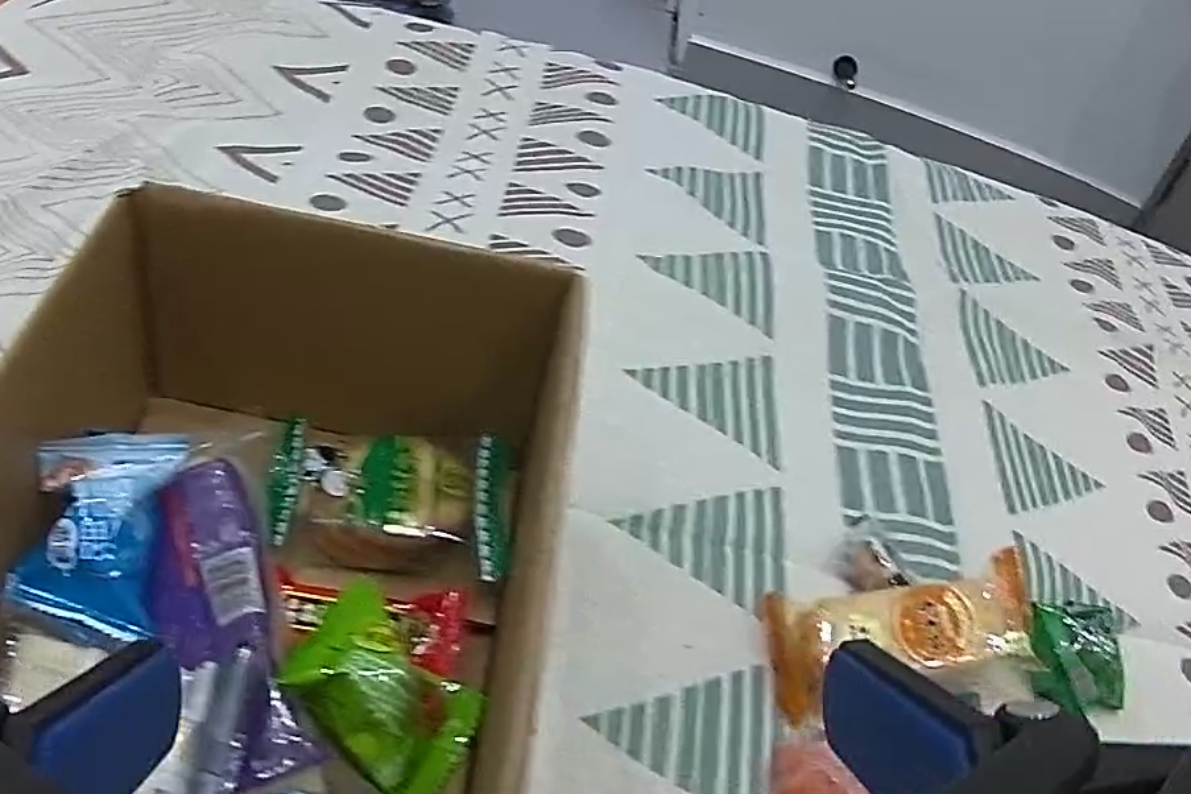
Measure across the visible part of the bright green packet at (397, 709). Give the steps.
Physical size ~ 5.6 cm
Opposite edges: (316, 628), (456, 769)
Apparent size = sqrt((456 - 316)**2 + (769 - 628)**2) = 199 px
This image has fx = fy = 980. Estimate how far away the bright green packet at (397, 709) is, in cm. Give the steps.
Distance from the camera = focal length * physical size / apparent size = 980 * 5.6 / 199 = 27.6 cm
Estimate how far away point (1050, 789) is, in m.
0.074
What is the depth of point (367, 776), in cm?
25.4
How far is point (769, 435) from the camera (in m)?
0.411
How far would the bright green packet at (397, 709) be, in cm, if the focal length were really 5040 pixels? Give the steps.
Distance from the camera = focal length * physical size / apparent size = 5040 * 5.6 / 199 = 141.8 cm
